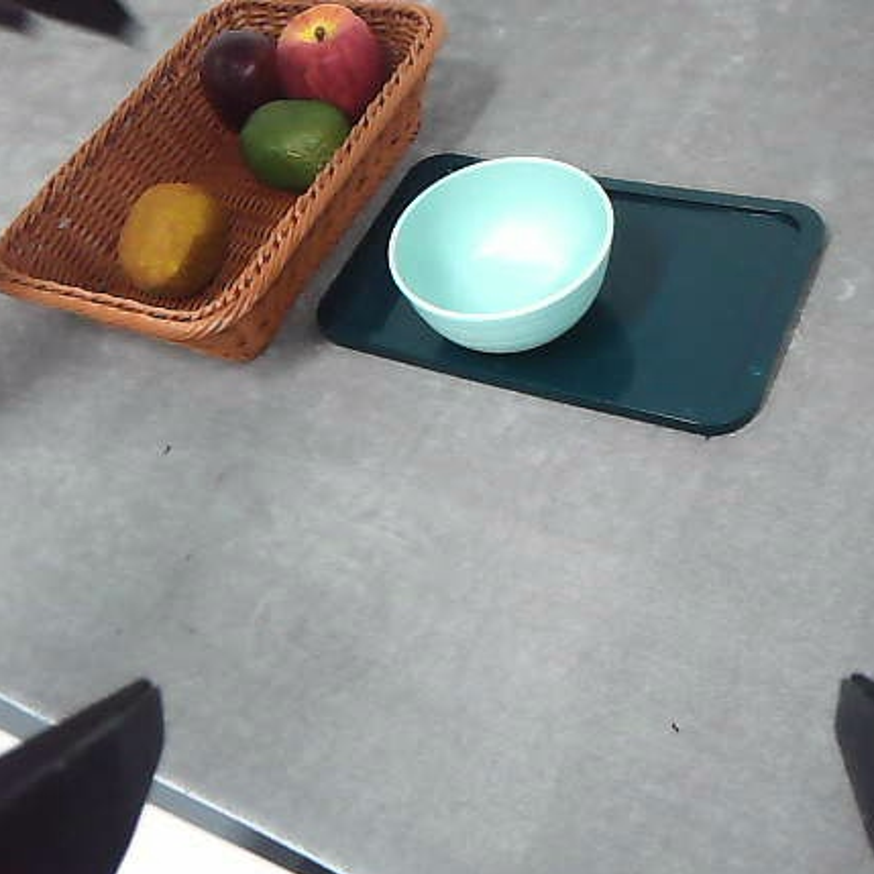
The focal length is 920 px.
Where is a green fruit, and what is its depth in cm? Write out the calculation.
Position in the image: (296, 139)
Opposite edges: (260, 177), (318, 101)
Size in the image = sqrt((318 - 260)^2 + (177 - 101)^2) = 96 px
True size: about 5.9 cm
Depth = focal length * true size / size in the image = 920 * 5.9 / 96 = 56.5 cm
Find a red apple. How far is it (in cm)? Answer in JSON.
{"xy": [331, 49], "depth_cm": 57.7}
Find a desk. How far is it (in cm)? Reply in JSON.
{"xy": [544, 614], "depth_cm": 42.7}
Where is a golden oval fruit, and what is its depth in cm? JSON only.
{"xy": [172, 239], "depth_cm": 54.4}
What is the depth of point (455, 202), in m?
0.52
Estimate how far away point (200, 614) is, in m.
0.46
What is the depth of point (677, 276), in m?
0.52
